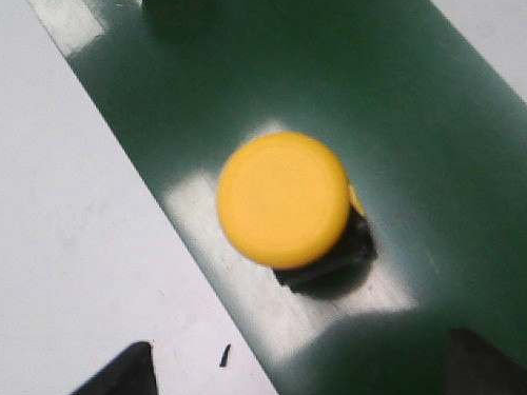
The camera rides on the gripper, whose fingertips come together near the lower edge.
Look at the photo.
Counting only the direction the gripper points, the lowest yellow button is ahead of the jaw tips by 0.4 inches.
In its own frame, the gripper should go toward the lowest yellow button by 0.2 inches left and 1.4 inches up.
